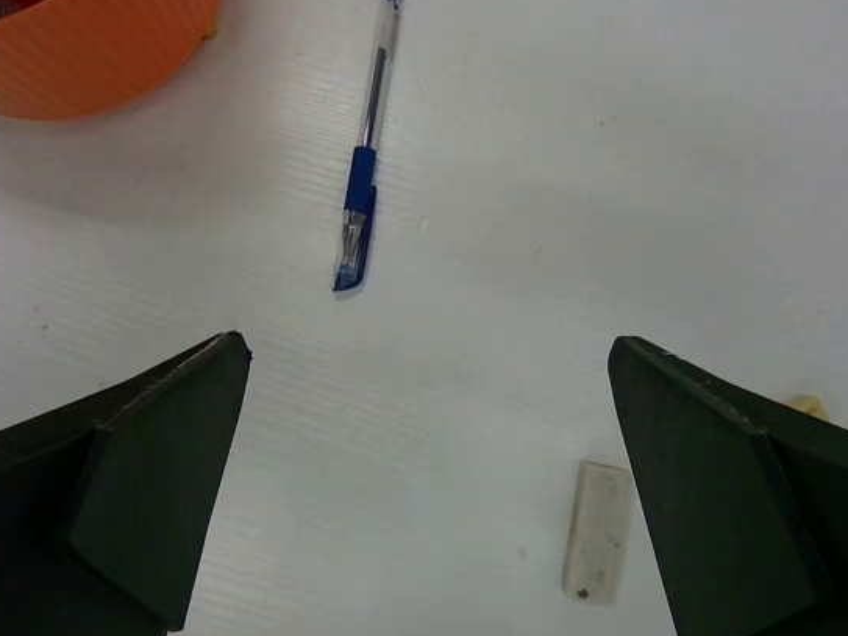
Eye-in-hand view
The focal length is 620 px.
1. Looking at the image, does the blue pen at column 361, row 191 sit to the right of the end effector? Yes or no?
no
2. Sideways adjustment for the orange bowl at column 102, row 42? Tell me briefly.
About 11.4cm to the left.
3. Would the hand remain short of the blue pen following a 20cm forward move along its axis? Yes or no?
no
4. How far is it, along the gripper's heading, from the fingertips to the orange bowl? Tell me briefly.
About 11.5cm.
